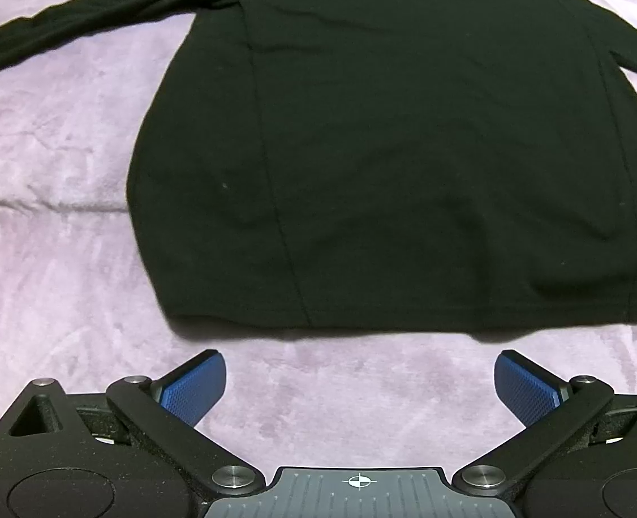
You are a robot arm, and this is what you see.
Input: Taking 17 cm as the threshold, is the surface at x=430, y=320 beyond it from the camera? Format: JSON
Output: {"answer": true}
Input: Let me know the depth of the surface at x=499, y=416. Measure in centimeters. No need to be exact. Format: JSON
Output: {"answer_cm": 22}
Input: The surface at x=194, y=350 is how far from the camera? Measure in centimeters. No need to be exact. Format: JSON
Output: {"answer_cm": 24}
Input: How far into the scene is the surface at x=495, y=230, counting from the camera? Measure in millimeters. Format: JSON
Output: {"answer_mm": 251}
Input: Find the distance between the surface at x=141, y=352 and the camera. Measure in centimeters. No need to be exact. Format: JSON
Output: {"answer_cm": 23}
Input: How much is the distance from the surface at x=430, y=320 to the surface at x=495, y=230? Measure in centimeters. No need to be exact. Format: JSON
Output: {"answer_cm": 7}
